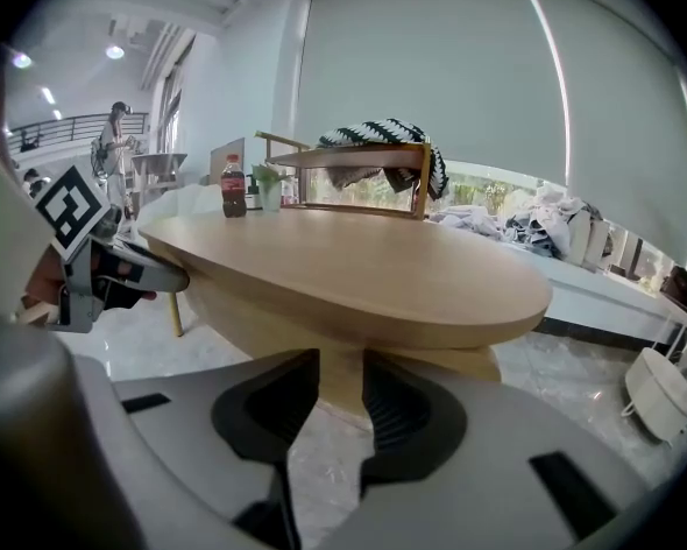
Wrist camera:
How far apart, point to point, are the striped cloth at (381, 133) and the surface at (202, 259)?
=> 55.5 cm
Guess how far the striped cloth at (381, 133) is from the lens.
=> 42.9 cm
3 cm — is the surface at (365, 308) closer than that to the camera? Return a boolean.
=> False
